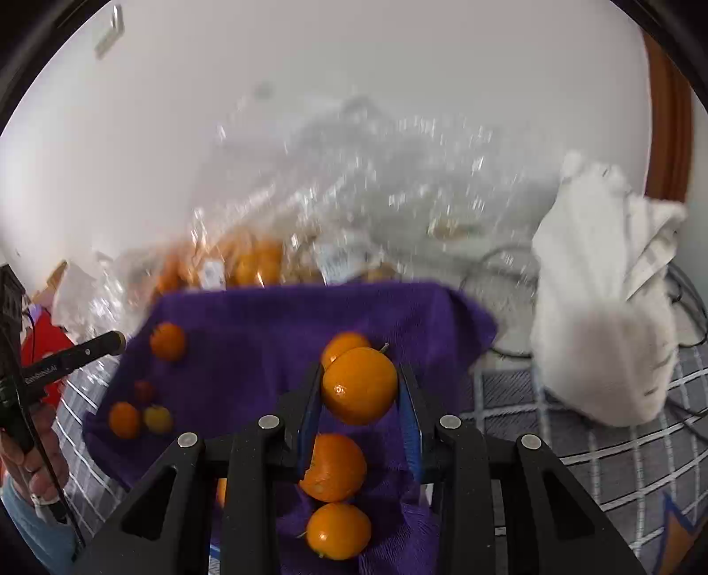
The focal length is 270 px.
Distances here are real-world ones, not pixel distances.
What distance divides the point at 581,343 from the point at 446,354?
85 millimetres

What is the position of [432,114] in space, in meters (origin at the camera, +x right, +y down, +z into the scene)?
(0.081, -0.208, 0.244)

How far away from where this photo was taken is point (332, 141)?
0.860ft

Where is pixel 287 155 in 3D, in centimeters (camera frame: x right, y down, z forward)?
(-8.3, -16.9, 27.6)

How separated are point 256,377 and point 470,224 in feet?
0.792

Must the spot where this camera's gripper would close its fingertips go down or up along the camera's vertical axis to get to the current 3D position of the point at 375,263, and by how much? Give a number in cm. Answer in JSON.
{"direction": "up", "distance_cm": 6.9}

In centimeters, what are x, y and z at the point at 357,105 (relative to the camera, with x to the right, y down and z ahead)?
(-0.2, -21.6, 24.5)

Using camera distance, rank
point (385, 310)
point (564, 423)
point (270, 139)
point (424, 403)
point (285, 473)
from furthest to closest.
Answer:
point (270, 139)
point (385, 310)
point (564, 423)
point (424, 403)
point (285, 473)

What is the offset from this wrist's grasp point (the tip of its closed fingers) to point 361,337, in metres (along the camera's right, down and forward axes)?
(0.000, -0.012, 0.055)

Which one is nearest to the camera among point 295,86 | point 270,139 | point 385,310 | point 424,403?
point 424,403

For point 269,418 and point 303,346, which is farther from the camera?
point 303,346

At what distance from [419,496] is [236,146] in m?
0.380

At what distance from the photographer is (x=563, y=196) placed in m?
0.159

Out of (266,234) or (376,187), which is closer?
(376,187)

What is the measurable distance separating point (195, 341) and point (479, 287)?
288 millimetres

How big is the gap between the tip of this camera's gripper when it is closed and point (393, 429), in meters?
0.048

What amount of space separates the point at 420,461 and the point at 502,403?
0.115 metres

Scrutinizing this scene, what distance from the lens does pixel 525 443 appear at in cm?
6.2

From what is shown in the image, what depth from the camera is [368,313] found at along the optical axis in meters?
0.206

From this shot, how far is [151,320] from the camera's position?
0.258 meters

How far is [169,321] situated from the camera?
0.869 feet

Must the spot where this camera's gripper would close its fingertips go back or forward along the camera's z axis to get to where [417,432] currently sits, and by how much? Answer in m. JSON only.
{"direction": "back", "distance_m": 0.056}

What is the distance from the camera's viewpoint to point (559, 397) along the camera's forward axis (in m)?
0.127

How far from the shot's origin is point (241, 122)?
10.52 inches

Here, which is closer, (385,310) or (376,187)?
(385,310)

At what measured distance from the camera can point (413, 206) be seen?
0.842 feet

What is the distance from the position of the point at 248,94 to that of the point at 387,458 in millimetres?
388
